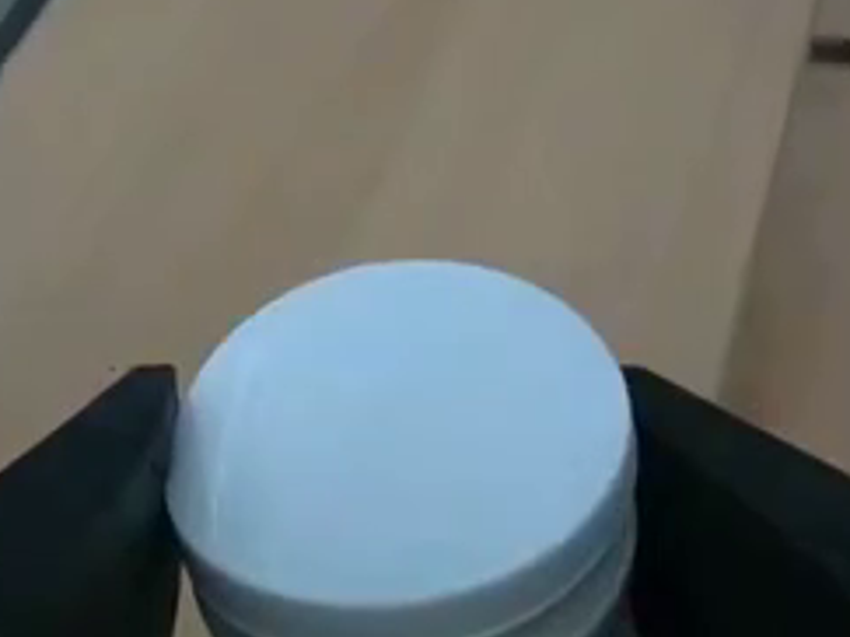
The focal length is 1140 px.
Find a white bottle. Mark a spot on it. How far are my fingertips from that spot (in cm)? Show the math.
Where the fingertips would meet: at (397, 428), depth ~ 11.0 cm
White bottle: at (404, 439), depth ~ 8.5 cm
Ahead = object depth - fingertip depth = 8.5 - 11.0 = -2.5 cm
Right of the fingertips ~ -0.2 cm
Down from the fingertips ~ -0.3 cm
Distance = sqrt(ahead**2 + right**2 + down**2) = sqrt((-2.5)**2 + (-0.2)**2 + (-0.3)**2) = 2.5 cm
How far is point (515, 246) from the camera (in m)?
0.220
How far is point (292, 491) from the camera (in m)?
0.083
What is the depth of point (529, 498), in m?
0.079
